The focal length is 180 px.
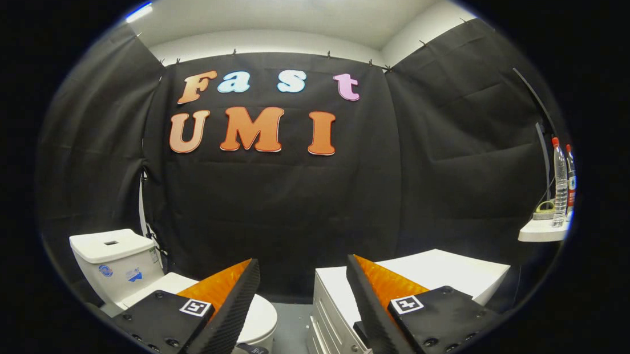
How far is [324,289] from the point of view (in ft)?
1.342

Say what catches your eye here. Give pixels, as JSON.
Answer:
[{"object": "closed toilet lid", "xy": [262, 315]}]

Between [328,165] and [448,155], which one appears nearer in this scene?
[448,155]

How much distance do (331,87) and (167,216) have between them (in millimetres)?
1633

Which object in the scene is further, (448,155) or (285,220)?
(285,220)

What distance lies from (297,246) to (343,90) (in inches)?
49.49

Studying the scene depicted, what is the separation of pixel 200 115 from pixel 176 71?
2.344 feet

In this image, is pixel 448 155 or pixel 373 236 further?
pixel 373 236

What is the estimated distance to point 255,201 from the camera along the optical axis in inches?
41.40

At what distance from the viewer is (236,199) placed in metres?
1.041

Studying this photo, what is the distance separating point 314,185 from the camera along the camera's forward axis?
1.096m

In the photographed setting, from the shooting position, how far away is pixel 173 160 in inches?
39.38

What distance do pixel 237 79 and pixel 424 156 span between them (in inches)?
54.86

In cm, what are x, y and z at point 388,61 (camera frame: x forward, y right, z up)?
(127.8, 71.3, 124.1)

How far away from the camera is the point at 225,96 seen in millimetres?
1053

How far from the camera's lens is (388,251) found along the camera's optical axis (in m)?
1.119

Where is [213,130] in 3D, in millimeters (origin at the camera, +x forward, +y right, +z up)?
(1032, -658, 357)

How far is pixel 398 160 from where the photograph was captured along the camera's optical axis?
45.86 inches
